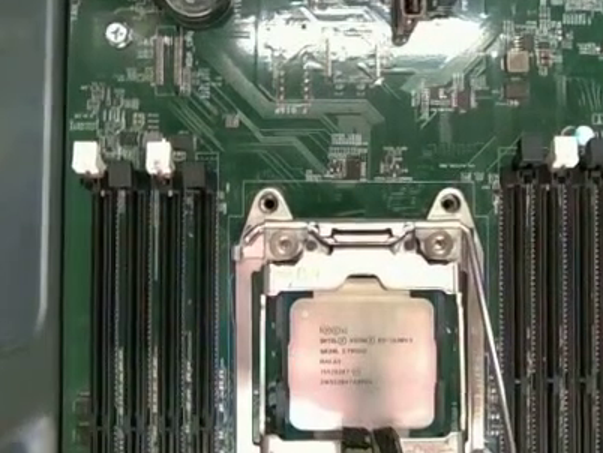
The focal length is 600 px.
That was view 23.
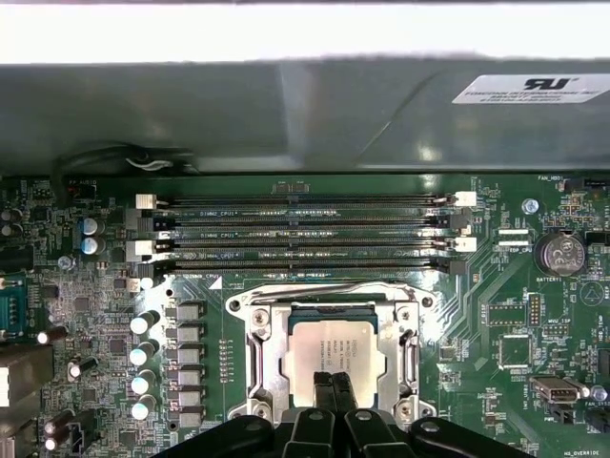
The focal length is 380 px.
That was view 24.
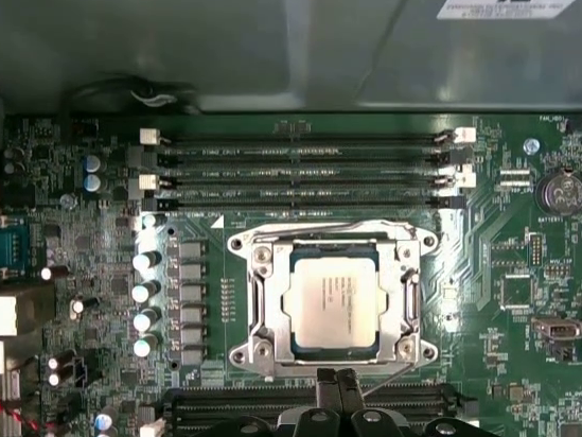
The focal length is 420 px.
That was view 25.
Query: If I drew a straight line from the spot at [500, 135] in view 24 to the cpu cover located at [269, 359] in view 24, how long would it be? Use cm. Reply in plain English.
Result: The distance of the spot at [500, 135] in view 24 from the cpu cover located at [269, 359] in view 24 is about 13.4 cm.
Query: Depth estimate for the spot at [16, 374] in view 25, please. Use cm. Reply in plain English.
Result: The spot at [16, 374] in view 25 lies at roughly 19.4 cm from the camera.
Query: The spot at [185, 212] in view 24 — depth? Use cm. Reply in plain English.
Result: The spot at [185, 212] in view 24 lies at roughly 18.0 cm from the camera.
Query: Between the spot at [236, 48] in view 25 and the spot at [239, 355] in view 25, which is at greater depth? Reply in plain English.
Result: For the spot at [236, 48] in view 25 versus the spot at [239, 355] in view 25, the deeper object is the spot at [239, 355] in view 25.
